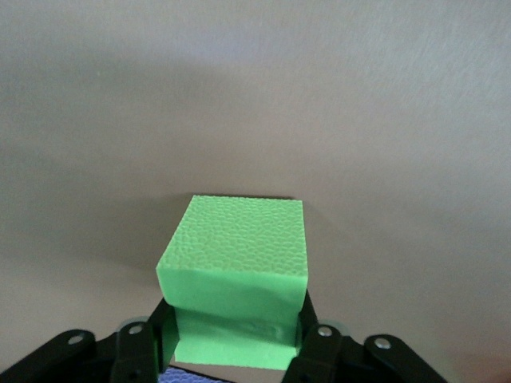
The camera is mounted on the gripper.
need width of the green block at <231, 269>
A. 1.1in
B. 0.6in
C. 2.2in
Answer: C
Please tell me how long the green block at <231, 269> is.
A. 3.1in
B. 2.1in
C. 0.9in
D. 1.4in
Answer: A
